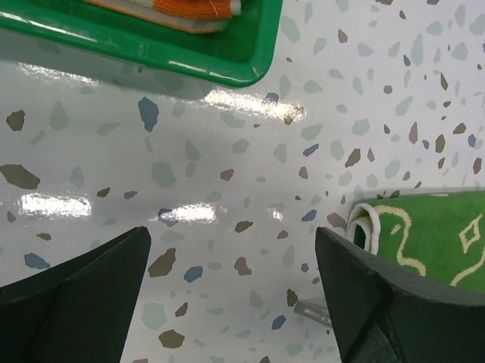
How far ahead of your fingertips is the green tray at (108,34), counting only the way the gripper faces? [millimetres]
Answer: 49
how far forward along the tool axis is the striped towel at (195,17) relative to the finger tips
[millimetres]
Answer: 103
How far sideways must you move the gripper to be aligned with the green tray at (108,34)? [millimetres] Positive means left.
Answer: +50
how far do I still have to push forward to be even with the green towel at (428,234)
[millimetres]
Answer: 76
